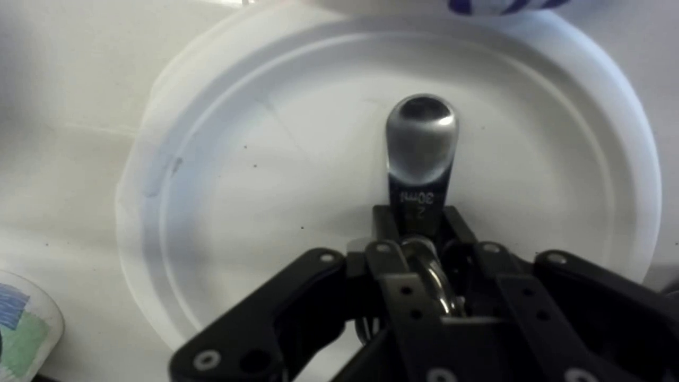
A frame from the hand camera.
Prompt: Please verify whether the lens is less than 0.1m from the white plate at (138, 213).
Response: nope

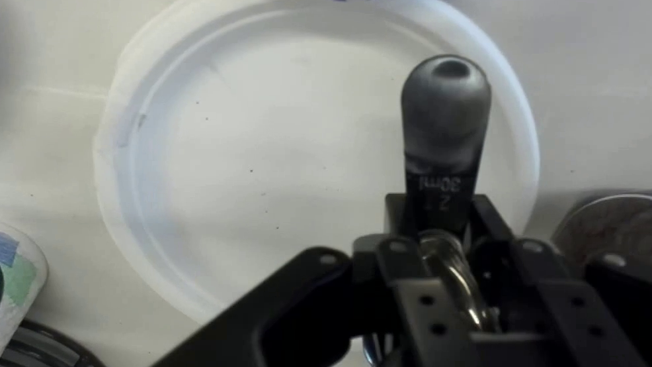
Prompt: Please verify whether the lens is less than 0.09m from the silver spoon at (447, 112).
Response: nope

